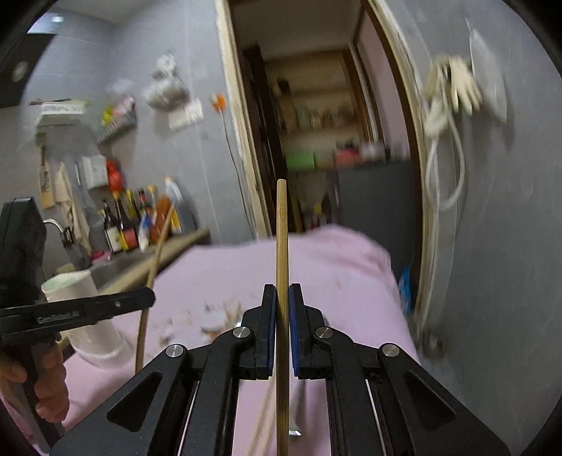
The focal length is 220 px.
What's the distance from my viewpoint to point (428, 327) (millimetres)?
852 mm from the camera.
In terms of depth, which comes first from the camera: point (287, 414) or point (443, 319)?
It's point (287, 414).
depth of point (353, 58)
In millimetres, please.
That's 1460 mm.
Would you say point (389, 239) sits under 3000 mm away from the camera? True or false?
True.
